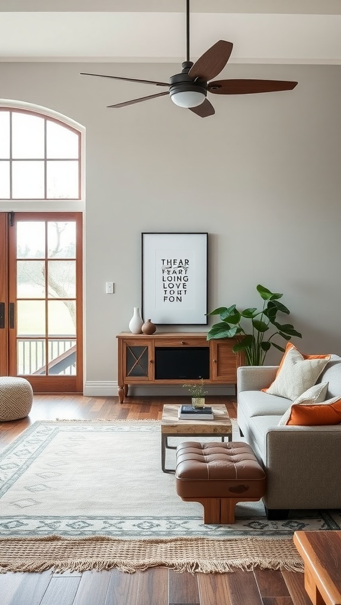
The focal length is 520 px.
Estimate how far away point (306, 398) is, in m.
3.264
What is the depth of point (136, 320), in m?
5.711
